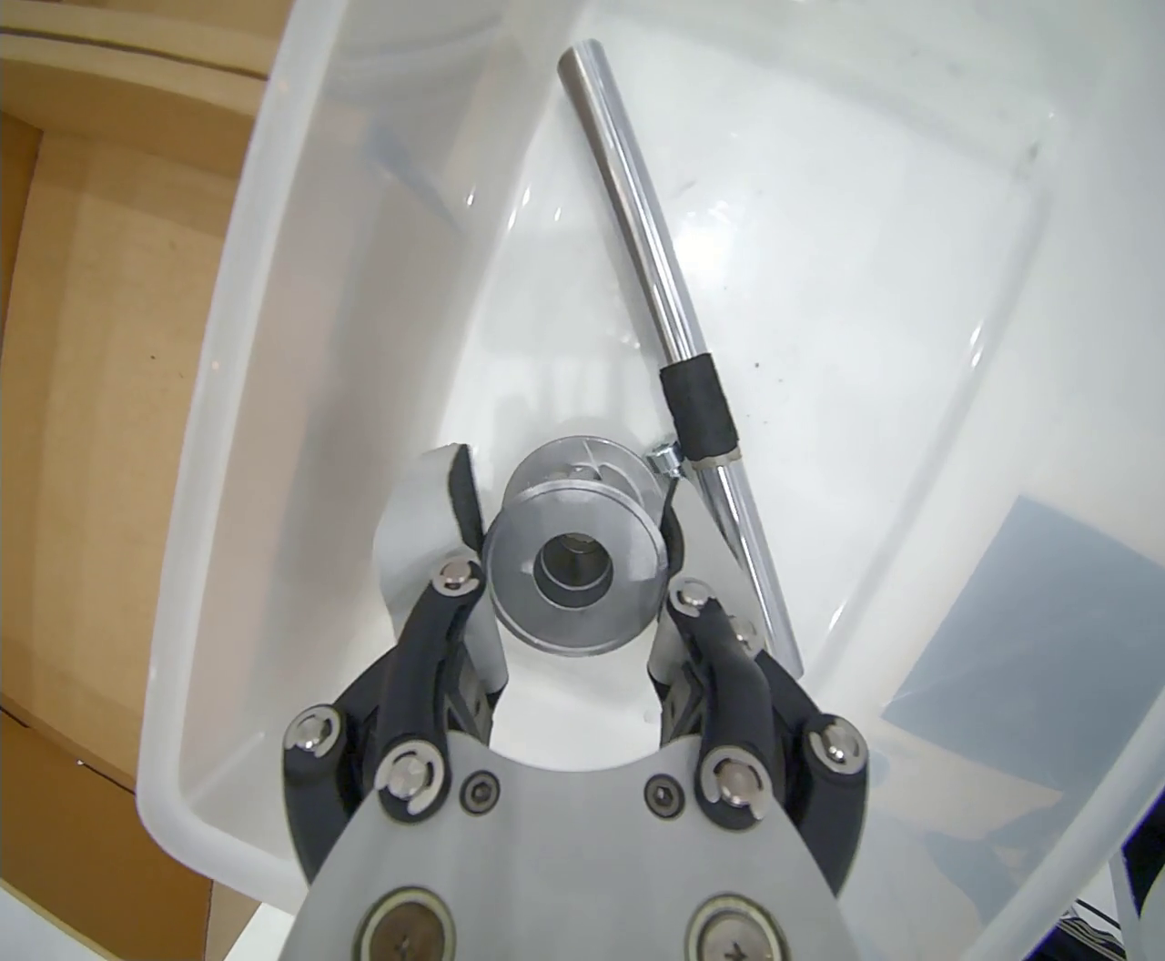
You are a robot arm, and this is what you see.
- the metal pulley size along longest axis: 62 mm
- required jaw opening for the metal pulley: 44 mm
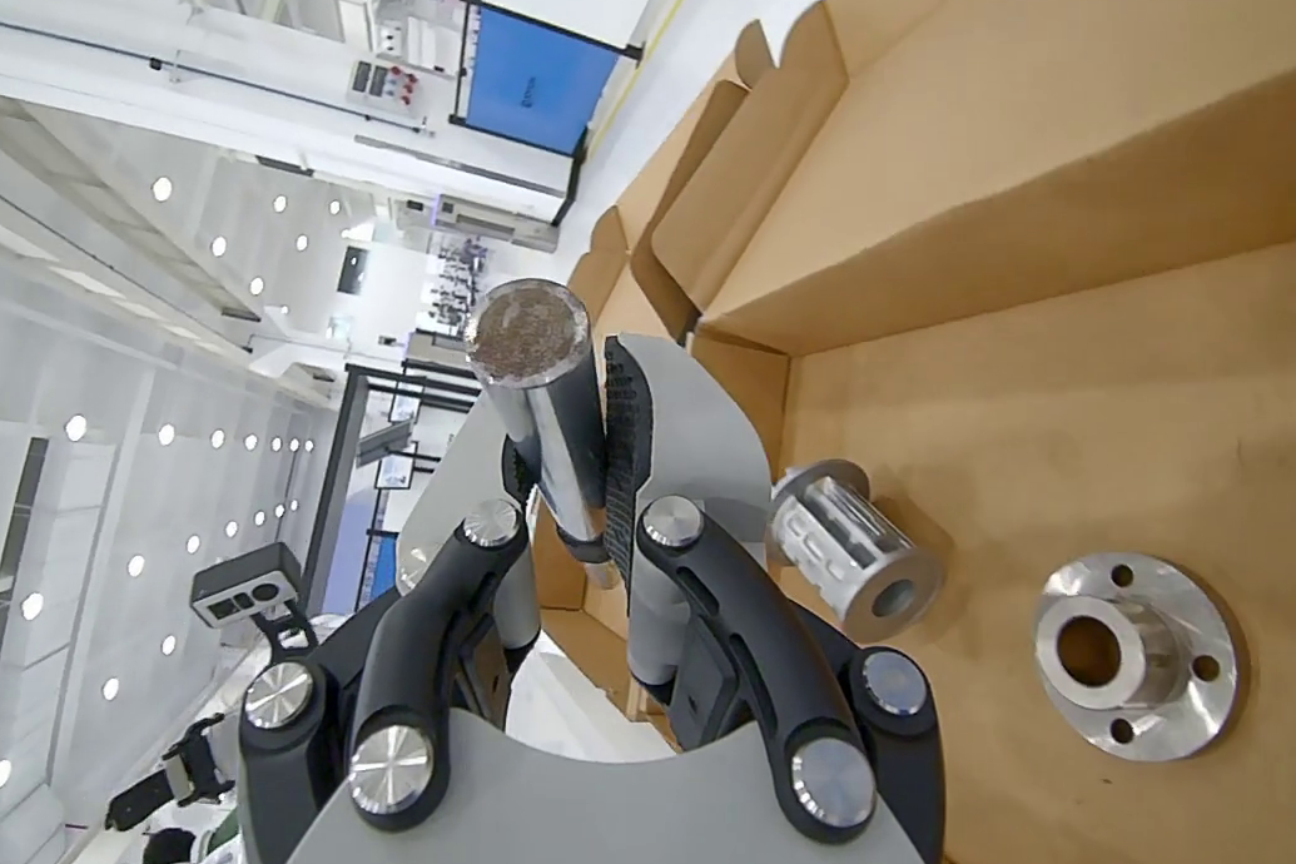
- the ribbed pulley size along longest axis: 75 mm
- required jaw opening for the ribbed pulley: 40 mm
